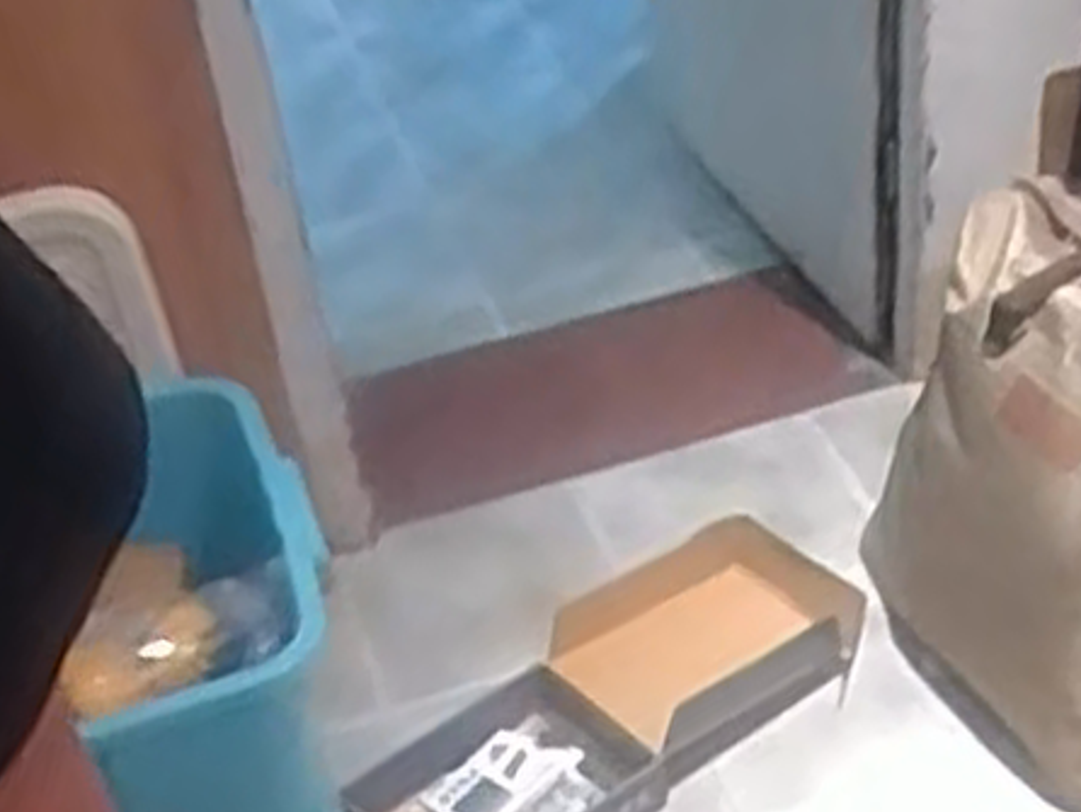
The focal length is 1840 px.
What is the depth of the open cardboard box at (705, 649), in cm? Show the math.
Endpoints: (598, 710), (821, 564)
Real size ≈ 27.1 cm
Size in the image = √((821 - 598)² + (710 - 564)²) = 267 px
Distance = focal length · real size / size in the image = 1840 · 27.1 / 267 = 186.8 cm
